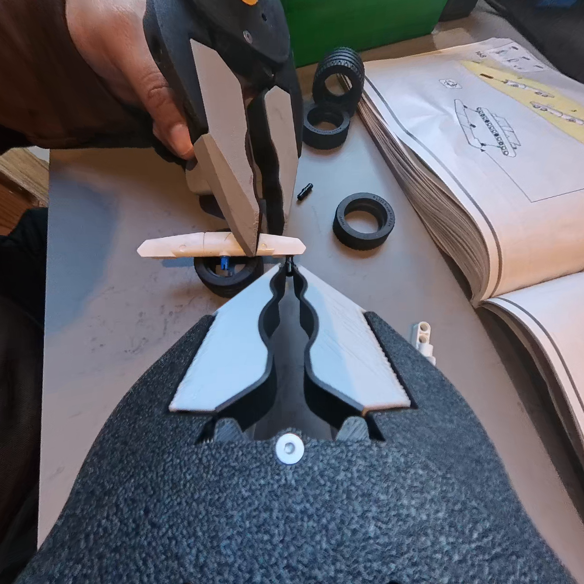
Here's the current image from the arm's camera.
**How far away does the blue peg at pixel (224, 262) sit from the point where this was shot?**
Measured from the camera, the blue peg at pixel (224, 262) is 0.152 metres away.

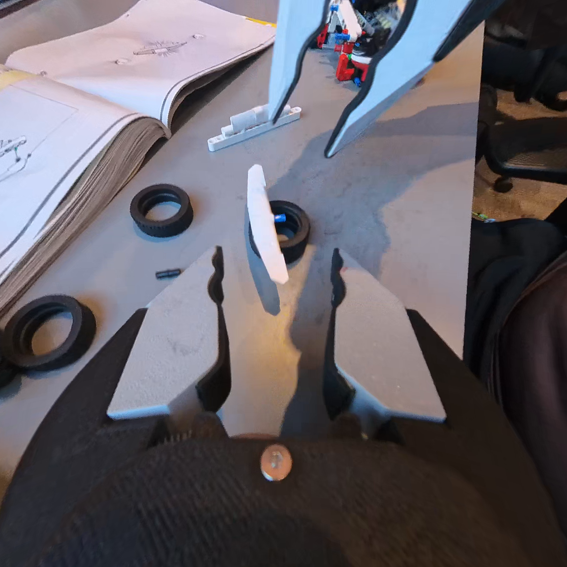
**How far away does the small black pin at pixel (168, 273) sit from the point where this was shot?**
Measured from the camera, the small black pin at pixel (168, 273) is 0.182 metres away.

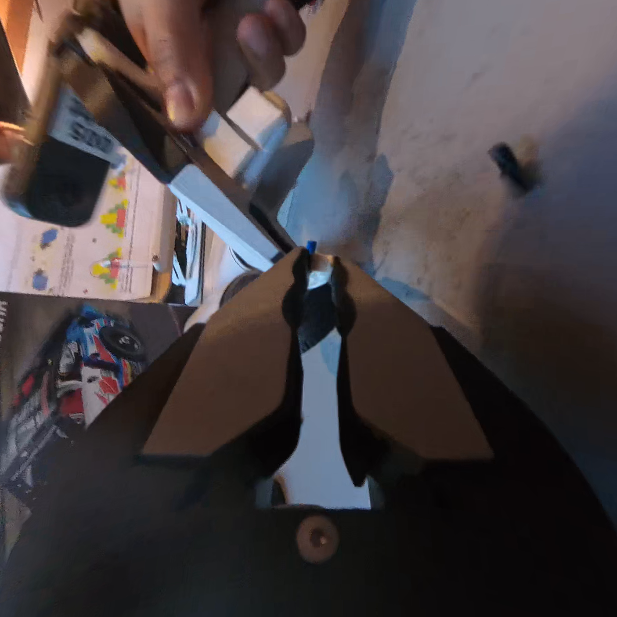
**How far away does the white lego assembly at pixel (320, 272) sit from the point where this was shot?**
Measured from the camera, the white lego assembly at pixel (320, 272) is 0.136 metres away.

